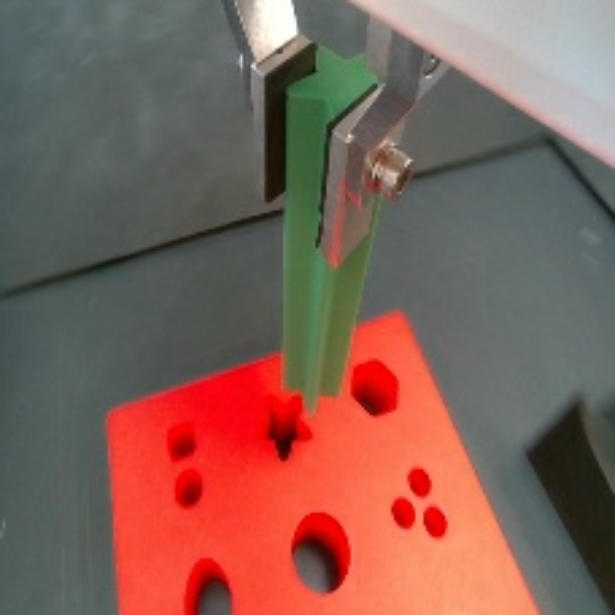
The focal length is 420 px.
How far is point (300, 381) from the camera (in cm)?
21.3
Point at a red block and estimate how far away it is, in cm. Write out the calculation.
Pixel: (222, 476)
Endpoints: (114, 493), (472, 474)
Span in pixels = sqrt((472 - 114)**2 + (493 - 474)**2) = 359 px
Physical span ~ 23.3 cm
Distance from the camera = focal length * physical span / span in pixels = 420 * 23.3 / 359 = 27.3 cm
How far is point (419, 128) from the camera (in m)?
0.478
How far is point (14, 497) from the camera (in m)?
0.308
